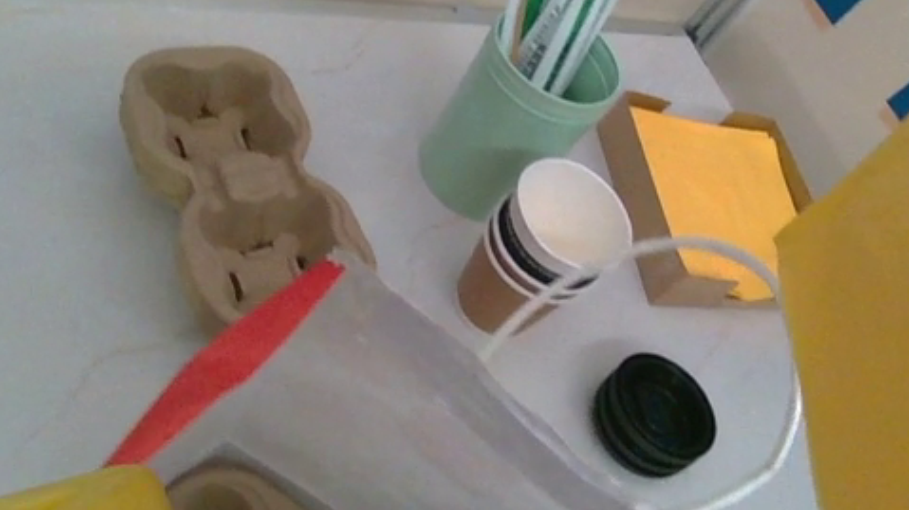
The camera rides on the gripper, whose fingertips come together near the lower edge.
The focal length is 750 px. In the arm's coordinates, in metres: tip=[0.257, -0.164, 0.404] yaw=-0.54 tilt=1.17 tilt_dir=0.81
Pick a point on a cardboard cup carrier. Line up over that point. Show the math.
Cardboard cup carrier: pixel (234, 177)
Spot straight below the gripper: below the picture
Error right in the picture ≈ -0.055 m
Error up in the picture ≈ 0.275 m
Picture right, in the arm's axes = (cos(yaw), sin(yaw)) = (cos(-0.54), sin(-0.54)) = (0.858, -0.514)
Picture up, in the arm's axes = (-sin(yaw), cos(yaw)) = (0.514, 0.858)
Move = error right × picture right + error up × picture up = -0.055 × (0.858, -0.514) + 0.275 × (0.514, 0.858) = (0.094, 0.264) m
Goal = tip + move = (0.257, -0.164) + (0.094, 0.264) = (0.351, 0.100) m
Length of the move = √(0.094² + 0.264²) = 0.280 m
Lined up before moving (within 0.02 m)? 0.280 ≥ 0.02, so no
